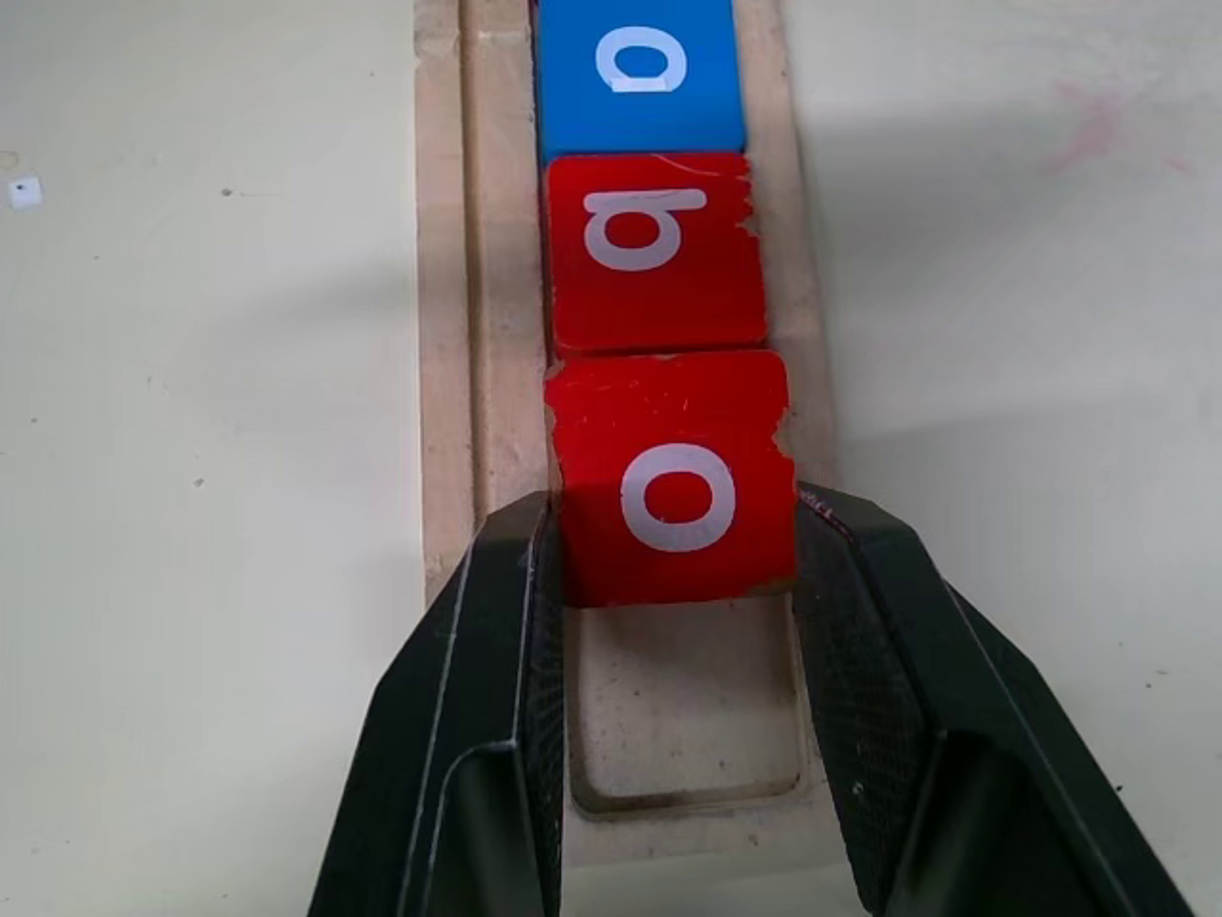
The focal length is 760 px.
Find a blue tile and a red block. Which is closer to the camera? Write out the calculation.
Blue tile: pixel (587, 115), depth ~ 12.1 cm
Red block: pixel (680, 491), depth ~ 9.7 cm
Depths: 9.7 < 12.1
Answer: red block
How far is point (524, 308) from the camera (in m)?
0.119
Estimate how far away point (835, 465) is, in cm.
11.9
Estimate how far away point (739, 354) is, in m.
0.101
